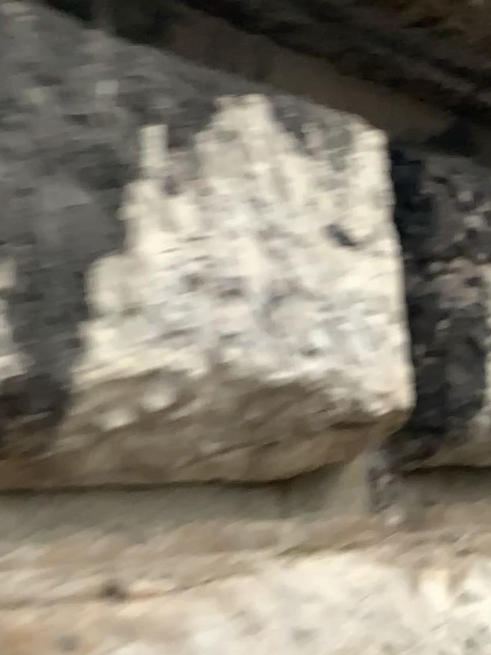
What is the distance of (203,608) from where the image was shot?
2.90ft

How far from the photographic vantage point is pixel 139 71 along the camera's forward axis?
2.96 ft

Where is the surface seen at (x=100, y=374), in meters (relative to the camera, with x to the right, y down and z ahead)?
(-0.10, 0.03, 0.83)

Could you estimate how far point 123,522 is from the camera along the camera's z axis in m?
0.94

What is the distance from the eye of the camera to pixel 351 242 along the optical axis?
3.51 ft

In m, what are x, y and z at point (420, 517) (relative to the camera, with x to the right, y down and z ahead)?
(0.17, 0.19, 1.21)

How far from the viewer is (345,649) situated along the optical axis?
0.97 meters

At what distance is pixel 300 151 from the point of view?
103cm

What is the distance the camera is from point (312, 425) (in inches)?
39.9

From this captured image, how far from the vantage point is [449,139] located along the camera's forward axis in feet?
4.67

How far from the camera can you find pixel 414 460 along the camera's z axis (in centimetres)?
121

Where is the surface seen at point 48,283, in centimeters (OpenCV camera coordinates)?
(-13, -3, 80)
